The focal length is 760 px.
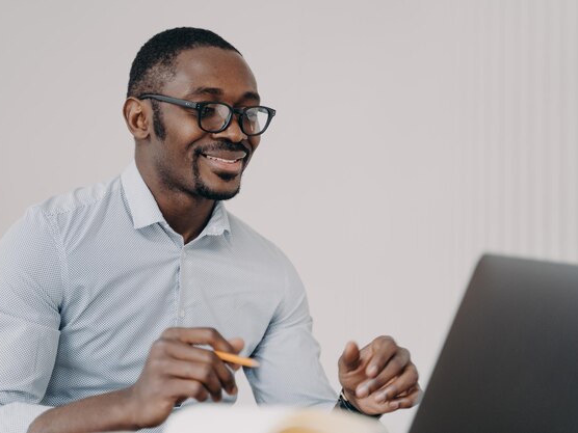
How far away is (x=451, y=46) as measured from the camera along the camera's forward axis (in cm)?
300

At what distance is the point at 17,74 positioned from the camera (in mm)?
2749

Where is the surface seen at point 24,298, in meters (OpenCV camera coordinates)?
(-0.45, 0.14, 1.30)

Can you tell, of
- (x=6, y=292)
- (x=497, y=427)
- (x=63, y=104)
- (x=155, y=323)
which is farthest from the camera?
(x=63, y=104)

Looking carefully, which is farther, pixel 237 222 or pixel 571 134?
pixel 571 134

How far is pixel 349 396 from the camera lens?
1287 mm

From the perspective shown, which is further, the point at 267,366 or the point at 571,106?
the point at 571,106

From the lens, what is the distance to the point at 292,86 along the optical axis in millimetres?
3030

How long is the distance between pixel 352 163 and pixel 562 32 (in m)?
0.93

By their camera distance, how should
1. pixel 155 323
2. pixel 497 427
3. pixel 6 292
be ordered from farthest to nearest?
pixel 155 323, pixel 6 292, pixel 497 427

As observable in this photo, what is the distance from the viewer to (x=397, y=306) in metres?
3.00

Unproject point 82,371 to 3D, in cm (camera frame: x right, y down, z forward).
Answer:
(-40, 30, 147)

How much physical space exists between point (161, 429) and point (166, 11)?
6.36ft

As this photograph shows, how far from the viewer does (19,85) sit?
2.75 metres

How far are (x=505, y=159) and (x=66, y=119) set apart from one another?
1.67m

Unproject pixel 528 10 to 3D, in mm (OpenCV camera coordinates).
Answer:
(921, -792, 2942)

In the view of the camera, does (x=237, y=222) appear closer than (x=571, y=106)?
Yes

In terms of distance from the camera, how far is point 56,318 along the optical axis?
1.39m

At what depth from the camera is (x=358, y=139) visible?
3.02 m

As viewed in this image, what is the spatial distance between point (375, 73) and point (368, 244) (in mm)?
681

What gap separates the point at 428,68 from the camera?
3.01m

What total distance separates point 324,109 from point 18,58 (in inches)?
46.0

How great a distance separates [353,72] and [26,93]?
125cm
